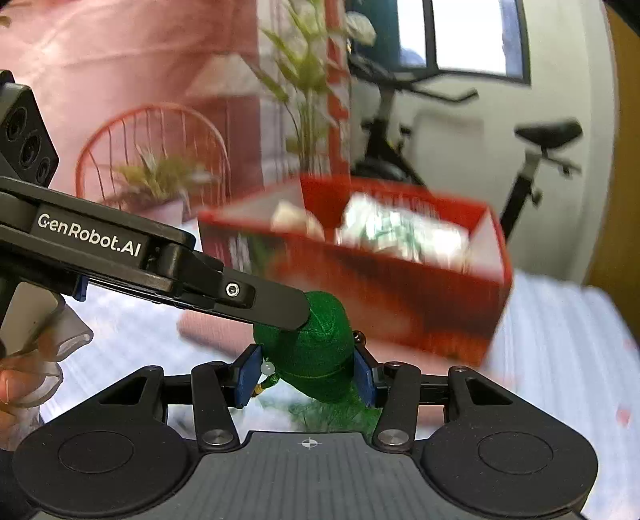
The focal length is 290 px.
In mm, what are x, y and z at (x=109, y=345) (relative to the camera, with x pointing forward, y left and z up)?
(326, 261, -87)

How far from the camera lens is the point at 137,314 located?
387 mm

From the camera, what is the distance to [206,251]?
1.110 ft

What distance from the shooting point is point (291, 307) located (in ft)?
0.356

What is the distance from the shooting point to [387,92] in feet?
3.405

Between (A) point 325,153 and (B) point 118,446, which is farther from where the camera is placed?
(A) point 325,153

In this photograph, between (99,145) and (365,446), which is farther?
(99,145)

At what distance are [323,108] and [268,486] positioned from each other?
1.141 metres

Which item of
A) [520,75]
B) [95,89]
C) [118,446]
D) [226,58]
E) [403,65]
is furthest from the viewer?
[403,65]

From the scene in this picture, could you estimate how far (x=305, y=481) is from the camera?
0.045m

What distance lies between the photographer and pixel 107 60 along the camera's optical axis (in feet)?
1.376

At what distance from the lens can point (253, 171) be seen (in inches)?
34.53

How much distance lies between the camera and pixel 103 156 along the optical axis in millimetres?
529

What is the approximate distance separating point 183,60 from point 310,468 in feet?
2.785

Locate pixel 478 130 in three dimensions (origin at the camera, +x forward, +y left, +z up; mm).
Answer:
(1089, -804, 696)

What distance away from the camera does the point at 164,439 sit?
5.1 centimetres

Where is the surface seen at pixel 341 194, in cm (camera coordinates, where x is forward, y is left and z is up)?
(47.9, -5.8, 14.1)

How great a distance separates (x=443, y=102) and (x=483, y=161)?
0.338m

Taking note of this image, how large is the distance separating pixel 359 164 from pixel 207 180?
0.749m

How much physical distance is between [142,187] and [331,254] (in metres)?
0.611

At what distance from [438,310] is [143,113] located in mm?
734

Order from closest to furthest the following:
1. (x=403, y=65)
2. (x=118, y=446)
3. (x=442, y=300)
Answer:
(x=118, y=446) < (x=442, y=300) < (x=403, y=65)

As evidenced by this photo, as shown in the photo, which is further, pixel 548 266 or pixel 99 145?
pixel 548 266
